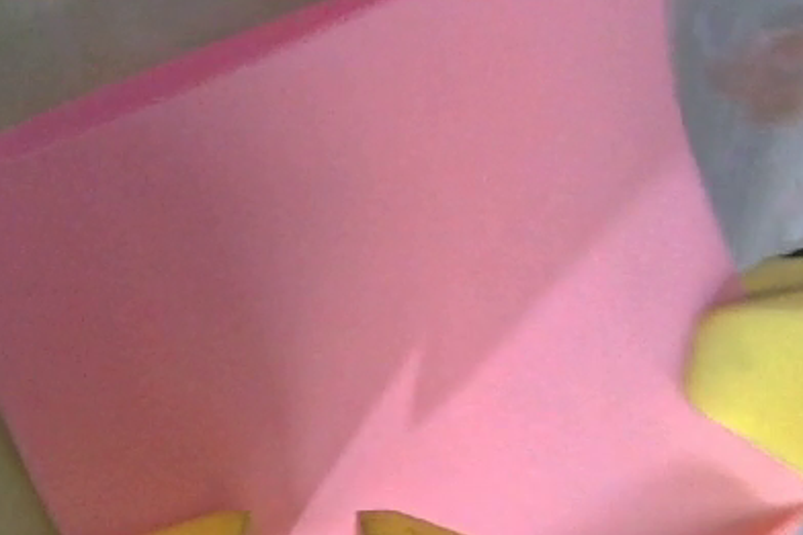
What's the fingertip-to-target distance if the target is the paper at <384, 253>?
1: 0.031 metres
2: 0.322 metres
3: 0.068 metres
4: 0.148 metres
1: 0.031 metres
